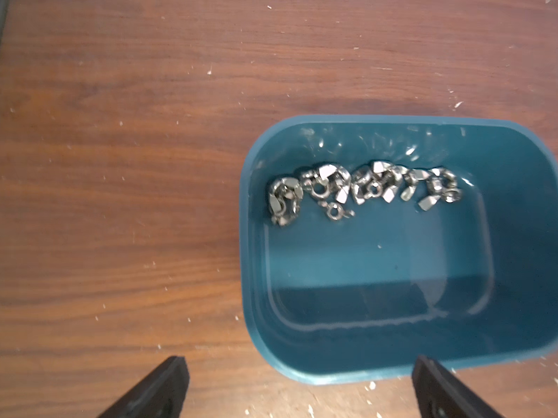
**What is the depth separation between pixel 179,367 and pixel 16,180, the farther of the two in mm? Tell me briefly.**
My estimate is 134 millimetres.

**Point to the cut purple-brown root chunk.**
I don't see a cut purple-brown root chunk.

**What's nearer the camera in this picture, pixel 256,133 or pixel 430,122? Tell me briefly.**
That would be pixel 430,122.

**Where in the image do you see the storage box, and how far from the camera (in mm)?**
379,275, 208 millimetres

